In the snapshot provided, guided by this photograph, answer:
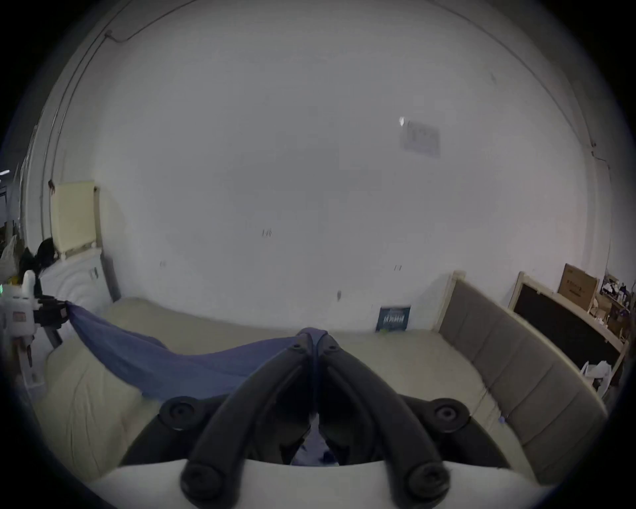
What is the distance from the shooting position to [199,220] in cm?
76.1

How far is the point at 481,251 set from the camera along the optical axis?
82.7cm

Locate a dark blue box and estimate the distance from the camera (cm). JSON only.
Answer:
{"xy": [394, 318], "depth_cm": 90.4}

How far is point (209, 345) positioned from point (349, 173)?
947mm

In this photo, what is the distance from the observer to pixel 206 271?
82.5 centimetres

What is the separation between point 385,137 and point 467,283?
2.540 feet

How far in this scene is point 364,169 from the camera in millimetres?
723

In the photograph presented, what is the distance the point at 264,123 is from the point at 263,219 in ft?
1.406

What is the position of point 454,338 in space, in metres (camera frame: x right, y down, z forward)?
(0.651, 0.398, 0.684)

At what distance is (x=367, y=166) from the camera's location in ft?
2.361

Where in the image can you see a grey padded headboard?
[516, 372]

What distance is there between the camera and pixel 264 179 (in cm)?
72.6

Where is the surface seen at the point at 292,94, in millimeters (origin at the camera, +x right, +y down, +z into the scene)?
(-111, -698, 623)

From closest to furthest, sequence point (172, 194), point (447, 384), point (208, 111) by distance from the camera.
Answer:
point (447, 384)
point (208, 111)
point (172, 194)

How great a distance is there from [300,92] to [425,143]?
0.613m

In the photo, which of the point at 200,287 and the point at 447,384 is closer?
the point at 447,384

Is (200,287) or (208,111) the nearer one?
(208,111)

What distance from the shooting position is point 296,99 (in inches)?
24.84

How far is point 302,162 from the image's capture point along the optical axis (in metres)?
0.712
